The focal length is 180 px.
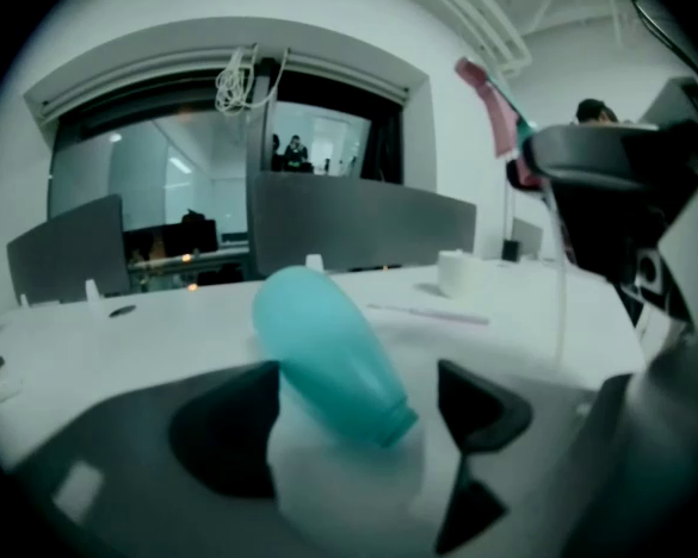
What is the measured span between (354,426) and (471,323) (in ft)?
0.696

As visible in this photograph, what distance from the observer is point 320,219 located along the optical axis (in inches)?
16.28

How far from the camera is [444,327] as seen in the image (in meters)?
0.208

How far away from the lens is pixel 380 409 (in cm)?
7.5

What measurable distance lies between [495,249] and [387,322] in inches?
60.26

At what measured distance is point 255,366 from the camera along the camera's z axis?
84 mm

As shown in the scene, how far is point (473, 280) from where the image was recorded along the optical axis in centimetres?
28.0

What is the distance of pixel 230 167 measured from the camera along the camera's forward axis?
10.068 feet

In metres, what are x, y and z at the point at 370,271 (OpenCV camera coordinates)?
(0.062, -0.022, 0.514)

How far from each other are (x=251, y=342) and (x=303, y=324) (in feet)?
0.432

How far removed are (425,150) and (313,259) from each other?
2.745 feet

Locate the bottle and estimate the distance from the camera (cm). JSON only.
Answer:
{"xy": [325, 348], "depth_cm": 9.3}

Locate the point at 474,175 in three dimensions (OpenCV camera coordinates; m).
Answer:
(0.771, -0.645, 0.871)

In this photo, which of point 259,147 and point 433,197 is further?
point 259,147

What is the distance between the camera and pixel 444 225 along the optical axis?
1.859 ft

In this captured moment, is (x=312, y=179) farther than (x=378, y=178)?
No

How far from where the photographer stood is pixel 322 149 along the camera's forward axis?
141.66 inches

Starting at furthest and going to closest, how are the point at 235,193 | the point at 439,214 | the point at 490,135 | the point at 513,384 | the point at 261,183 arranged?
1. the point at 235,193
2. the point at 490,135
3. the point at 439,214
4. the point at 261,183
5. the point at 513,384
